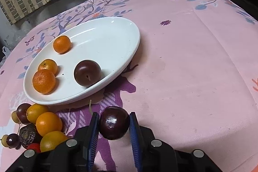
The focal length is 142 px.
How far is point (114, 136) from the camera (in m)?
0.111
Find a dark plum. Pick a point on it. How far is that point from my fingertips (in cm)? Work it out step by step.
Where the fingertips would meet: at (115, 120), depth ≈ 12.9 cm
Dark plum: at (113, 128), depth ≈ 10.8 cm
Ahead = object depth − fingertip depth = 10.8 − 12.9 = -2.1 cm
Right of the fingertips ≈ -0.2 cm
Down from the fingertips ≈ 0.1 cm
Straight-line distance = √(ahead² + right² + down²) = √((-2.1)² + (-0.2)² + 0.1²) = 2.1 cm
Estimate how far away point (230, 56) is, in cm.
15.8
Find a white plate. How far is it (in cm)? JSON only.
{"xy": [132, 53], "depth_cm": 19.7}
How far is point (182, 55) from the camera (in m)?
0.200
